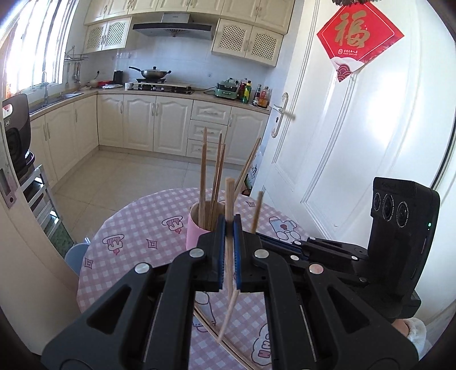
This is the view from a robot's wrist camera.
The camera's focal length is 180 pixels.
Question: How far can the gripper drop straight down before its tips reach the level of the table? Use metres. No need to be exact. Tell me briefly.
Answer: The tips are 0.23 m up.

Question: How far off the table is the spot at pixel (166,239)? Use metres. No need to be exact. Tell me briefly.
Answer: Its height is 0.00 m.

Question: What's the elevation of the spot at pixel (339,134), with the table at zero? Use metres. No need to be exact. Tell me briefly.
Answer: Its height is 0.26 m.

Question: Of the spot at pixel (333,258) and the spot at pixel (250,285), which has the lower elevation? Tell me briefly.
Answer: It's the spot at pixel (333,258).

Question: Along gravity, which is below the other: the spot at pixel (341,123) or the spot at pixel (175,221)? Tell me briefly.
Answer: It's the spot at pixel (175,221).

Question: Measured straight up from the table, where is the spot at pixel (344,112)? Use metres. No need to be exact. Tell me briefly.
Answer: It's 0.33 m up.

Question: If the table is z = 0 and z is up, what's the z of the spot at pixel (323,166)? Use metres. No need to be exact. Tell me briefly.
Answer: It's 0.13 m up.

